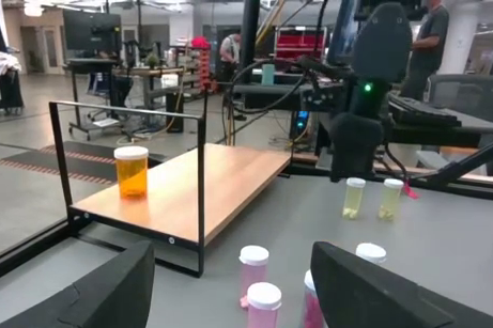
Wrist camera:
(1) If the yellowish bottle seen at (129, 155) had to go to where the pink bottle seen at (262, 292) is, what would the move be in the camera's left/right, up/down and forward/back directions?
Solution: Right by 14.7 cm, down by 13.1 cm, back by 20.0 cm
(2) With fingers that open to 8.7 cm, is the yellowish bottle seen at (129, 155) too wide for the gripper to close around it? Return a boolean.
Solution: False
